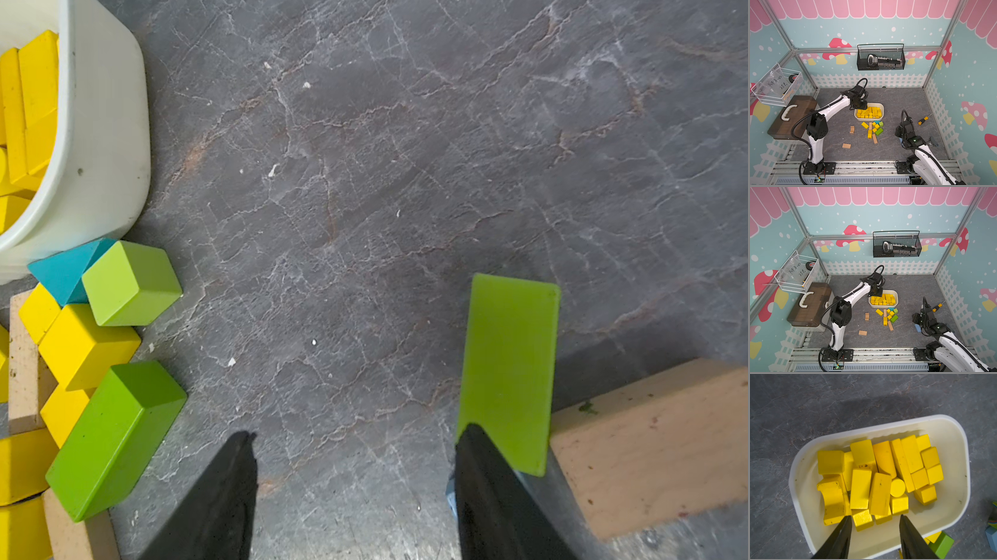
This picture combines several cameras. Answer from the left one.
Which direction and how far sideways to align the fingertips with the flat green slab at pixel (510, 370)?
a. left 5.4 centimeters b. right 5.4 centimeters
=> b. right 5.4 centimeters
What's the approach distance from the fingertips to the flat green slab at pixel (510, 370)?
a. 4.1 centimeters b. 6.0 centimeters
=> a. 4.1 centimeters
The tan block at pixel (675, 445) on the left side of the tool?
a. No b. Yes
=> a. No
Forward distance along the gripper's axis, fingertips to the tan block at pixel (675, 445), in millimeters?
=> 19 millimeters
